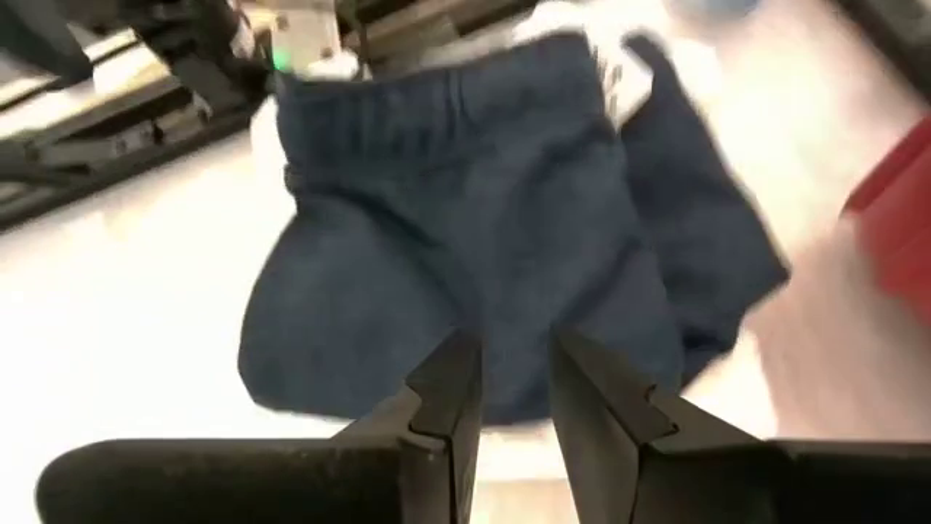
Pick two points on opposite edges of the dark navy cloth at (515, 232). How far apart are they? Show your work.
True size ≈ 23.1 cm
Endpoints: (263, 271), (743, 197)
Size in pixels = √((743 − 263)² + (271 − 197)²) = 486 px
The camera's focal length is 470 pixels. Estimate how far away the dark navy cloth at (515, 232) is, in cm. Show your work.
Distance from the camera = focal length × true size ÷ size in pixels = 470 × 23.1 ÷ 486 = 22.3 cm
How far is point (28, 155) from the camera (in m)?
0.328
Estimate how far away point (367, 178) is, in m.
0.213
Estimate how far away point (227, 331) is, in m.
0.302
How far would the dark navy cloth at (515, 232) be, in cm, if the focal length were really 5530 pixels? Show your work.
Distance from the camera = focal length × true size ÷ size in pixels = 5530 × 23.1 ÷ 486 = 262.8 cm
